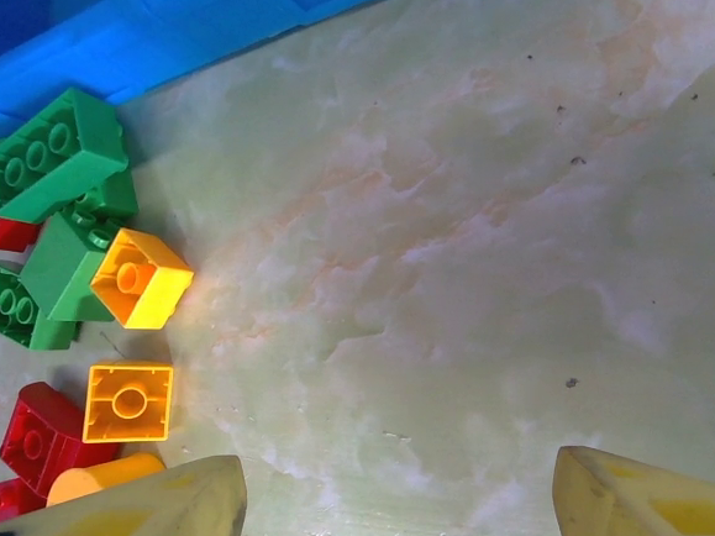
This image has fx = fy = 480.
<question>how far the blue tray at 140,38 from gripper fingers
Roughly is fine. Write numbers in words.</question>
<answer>one hundred eighty-three millimetres</answer>
